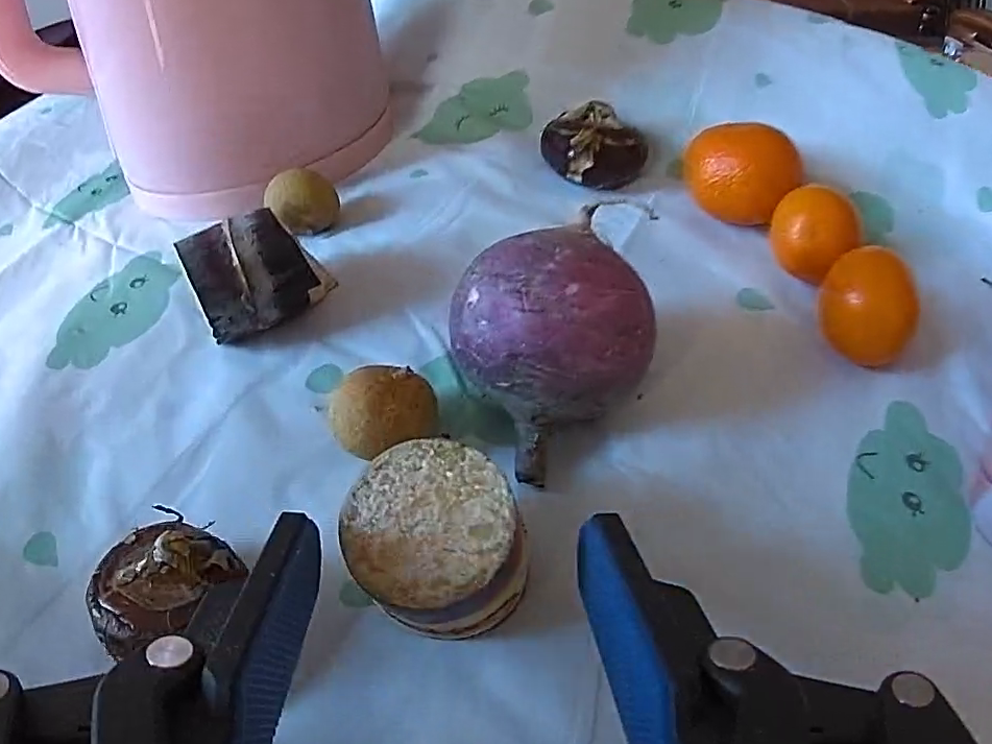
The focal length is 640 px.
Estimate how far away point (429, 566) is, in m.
0.112
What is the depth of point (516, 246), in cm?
15.0
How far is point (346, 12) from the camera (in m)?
0.240
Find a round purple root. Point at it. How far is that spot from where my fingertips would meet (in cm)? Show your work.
Where the fingertips would meet: at (449, 540), depth: about 12.9 cm
Round purple root: at (550, 324), depth: about 14.0 cm
Ahead = object depth - fingertip depth = 14.0 - 12.9 = 1.1 cm
Right of the fingertips: about 2.2 cm
Down from the fingertips: about -4.5 cm
Total distance = sqrt(ahead^2 + right^2 + down^2) = sqrt(1.1^2 + 2.2^2 + (-4.5)^2) = 5.1 cm
